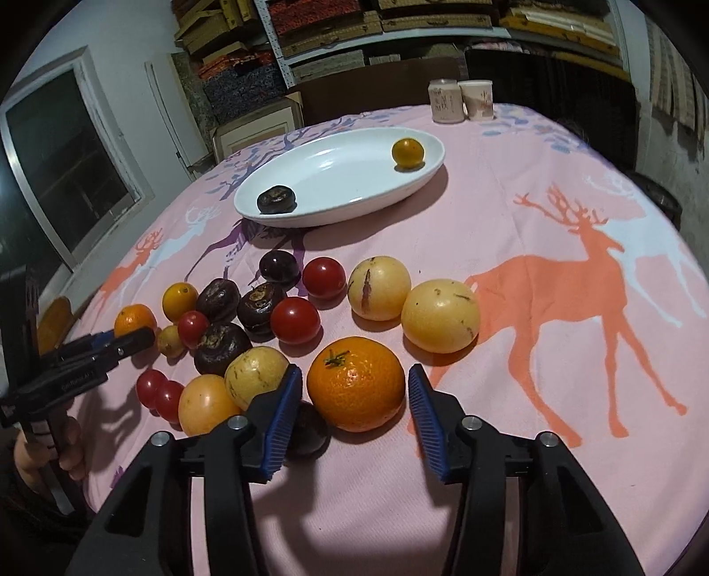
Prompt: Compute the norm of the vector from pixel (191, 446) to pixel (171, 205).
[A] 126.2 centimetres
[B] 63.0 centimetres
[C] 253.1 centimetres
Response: [B] 63.0 centimetres

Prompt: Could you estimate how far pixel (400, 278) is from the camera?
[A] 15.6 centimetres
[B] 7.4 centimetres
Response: [A] 15.6 centimetres

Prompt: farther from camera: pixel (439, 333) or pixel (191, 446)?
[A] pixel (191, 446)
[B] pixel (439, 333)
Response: [B] pixel (439, 333)

